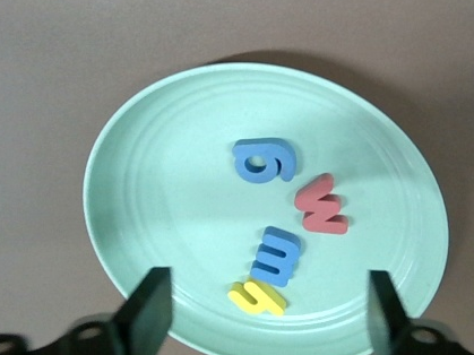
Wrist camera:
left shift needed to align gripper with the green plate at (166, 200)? Yes.
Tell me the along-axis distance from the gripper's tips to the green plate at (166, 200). 99 mm.
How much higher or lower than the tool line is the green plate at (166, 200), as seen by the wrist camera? 14 mm up.
